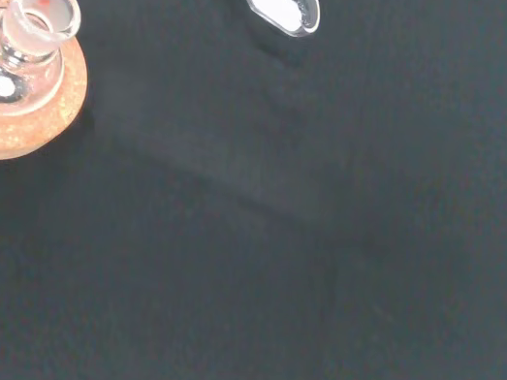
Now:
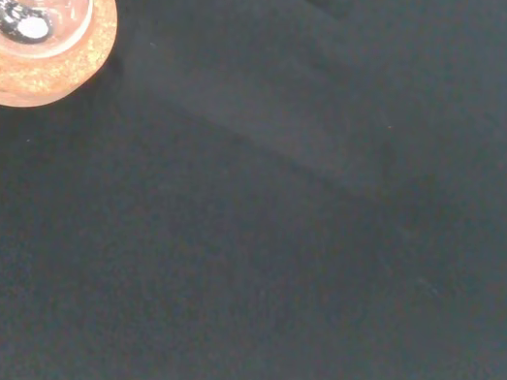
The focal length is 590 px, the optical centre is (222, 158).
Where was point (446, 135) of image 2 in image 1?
[396, 171]
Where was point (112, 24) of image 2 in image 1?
[83, 82]
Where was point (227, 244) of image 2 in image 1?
[193, 281]
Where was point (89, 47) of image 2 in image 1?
[61, 103]
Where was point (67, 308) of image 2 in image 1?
[42, 348]
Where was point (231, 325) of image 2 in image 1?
[198, 358]
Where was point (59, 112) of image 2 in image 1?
[33, 163]
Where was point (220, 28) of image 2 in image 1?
[183, 79]
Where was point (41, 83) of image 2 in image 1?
[16, 139]
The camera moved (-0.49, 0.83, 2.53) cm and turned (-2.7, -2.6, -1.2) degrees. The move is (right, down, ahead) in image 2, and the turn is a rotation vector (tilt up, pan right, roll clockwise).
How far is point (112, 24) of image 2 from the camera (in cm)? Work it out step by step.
In image 1: (83, 82)
Lens distortion: small
With the camera's turn undone = (83, 82) rotated by (2.7, 2.6, 1.2) degrees = (112, 52)
Parallax in y = 52 − 24 = 28 px
Pixels from centre = 52 − 158 = -106 px
Depth = (focal length × move down − pixels from centre × move ahead) ÷ parallax = (590 × 0.83 − (-106) × 2.53) ÷ 28 = (489.7 − (-268.18)) ÷ 28 = 757.88 ÷ 28 = 27.1 cm
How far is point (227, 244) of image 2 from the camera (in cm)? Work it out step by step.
In image 1: (193, 281)
Lens distortion: small
With the camera's turn undone = (193, 281) rotated by (2.7, 2.6, 1.2) degrees = (218, 252)
Parallax in x = 218 − 227 = -9 px, too small to triangulate
Depth ≈ 32.0 cm
